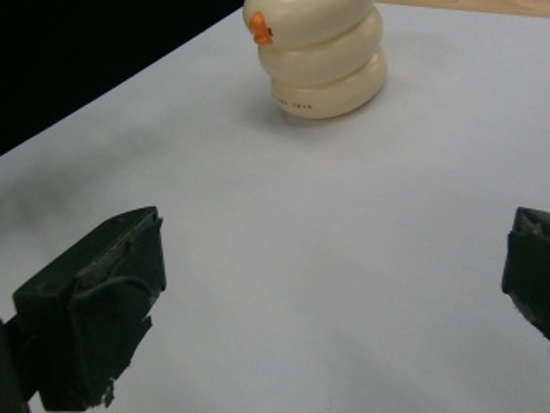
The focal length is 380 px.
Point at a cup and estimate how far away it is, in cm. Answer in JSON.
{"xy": [320, 55], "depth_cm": 26.8}
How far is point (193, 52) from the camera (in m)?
0.487
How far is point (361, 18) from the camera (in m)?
0.267
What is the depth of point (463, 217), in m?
0.215
